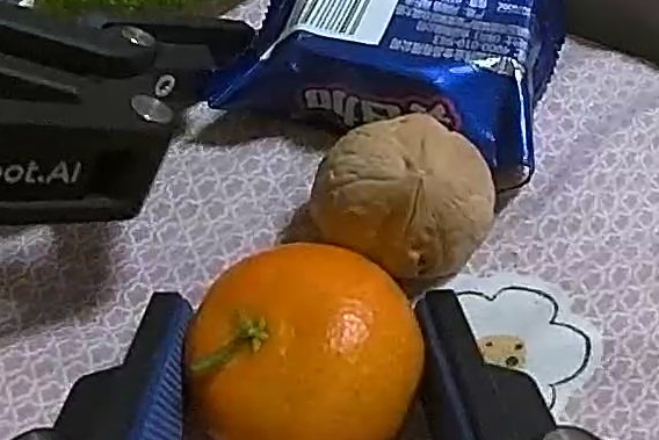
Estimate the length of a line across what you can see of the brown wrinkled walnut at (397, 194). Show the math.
True size ~ 3.1 cm
Opposite edges: (320, 164), (491, 231)
Size in the image = sqrt((491 - 320)**2 + (231 - 164)**2) = 184 px
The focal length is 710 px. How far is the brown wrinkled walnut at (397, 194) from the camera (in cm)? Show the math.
Depth = focal length * true size / size in the image = 710 * 3.1 / 184 = 12.0 cm
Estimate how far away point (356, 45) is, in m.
0.14
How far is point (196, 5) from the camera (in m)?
0.17
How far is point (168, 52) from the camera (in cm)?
13.8
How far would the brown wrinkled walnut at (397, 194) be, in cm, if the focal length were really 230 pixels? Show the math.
Depth = focal length * true size / size in the image = 230 * 3.1 / 184 = 3.9 cm
